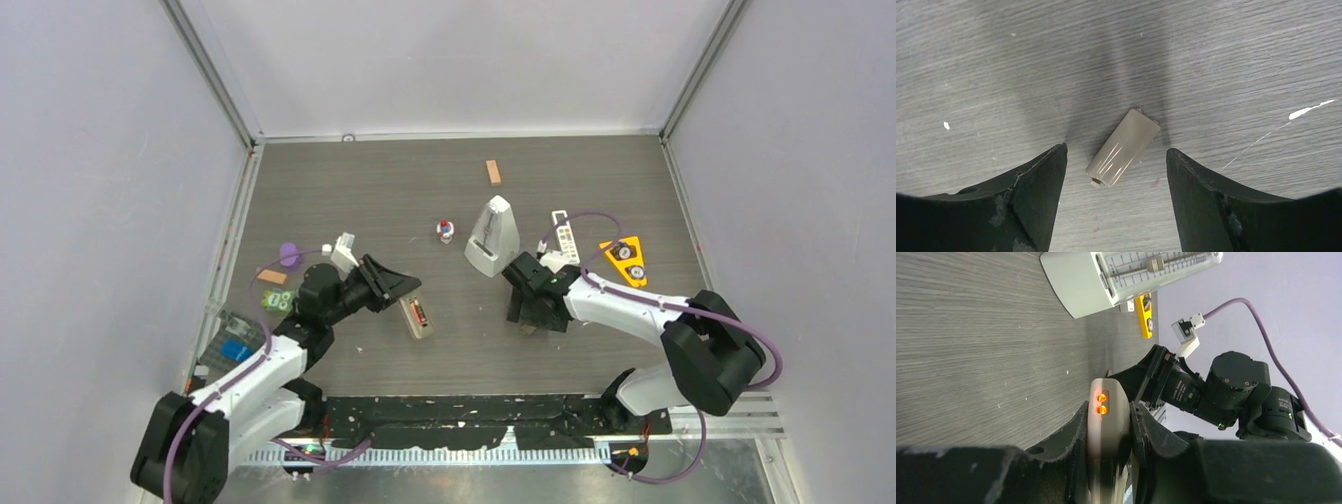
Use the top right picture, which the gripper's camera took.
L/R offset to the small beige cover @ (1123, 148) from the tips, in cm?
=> Right 0.5 cm.
